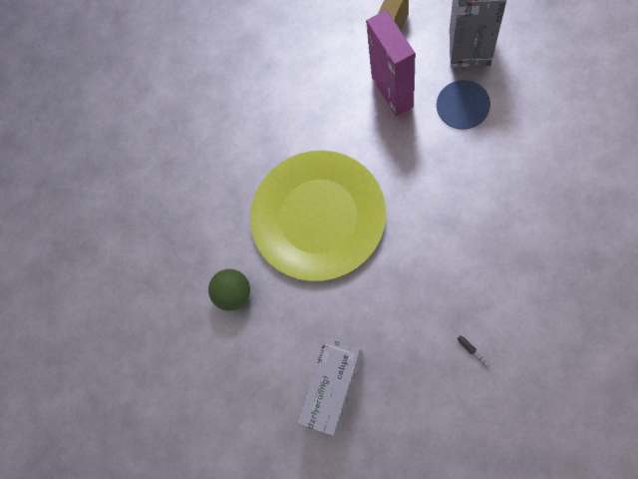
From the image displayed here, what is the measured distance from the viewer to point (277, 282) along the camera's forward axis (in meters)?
1.058

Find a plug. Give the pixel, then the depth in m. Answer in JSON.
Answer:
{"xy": [472, 349], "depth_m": 0.979}

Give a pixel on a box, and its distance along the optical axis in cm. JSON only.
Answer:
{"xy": [391, 62], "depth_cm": 95.7}

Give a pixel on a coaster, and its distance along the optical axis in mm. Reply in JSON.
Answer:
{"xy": [463, 104], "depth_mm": 1096}

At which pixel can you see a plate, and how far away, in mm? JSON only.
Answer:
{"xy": [318, 216], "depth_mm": 1076}

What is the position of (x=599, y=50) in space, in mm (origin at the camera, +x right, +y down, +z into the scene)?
(476, -320, 1095)

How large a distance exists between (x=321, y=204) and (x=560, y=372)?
45.6 cm

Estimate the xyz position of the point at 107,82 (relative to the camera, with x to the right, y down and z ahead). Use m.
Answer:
(-0.395, -0.293, 1.203)

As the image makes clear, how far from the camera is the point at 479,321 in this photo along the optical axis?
3.282 ft

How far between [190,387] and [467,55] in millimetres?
710

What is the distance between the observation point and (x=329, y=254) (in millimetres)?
1053

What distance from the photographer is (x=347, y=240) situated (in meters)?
1.057

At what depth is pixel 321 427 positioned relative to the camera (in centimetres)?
91.5

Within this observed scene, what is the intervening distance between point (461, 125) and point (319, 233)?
0.300 metres

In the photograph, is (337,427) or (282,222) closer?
(337,427)

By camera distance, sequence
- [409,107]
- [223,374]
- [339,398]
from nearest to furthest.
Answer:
[339,398] → [223,374] → [409,107]

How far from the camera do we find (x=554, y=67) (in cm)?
109.7

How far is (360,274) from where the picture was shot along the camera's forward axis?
3.425ft

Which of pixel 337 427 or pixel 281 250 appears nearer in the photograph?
pixel 337 427

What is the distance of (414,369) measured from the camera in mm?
994

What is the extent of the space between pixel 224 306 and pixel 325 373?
0.195m
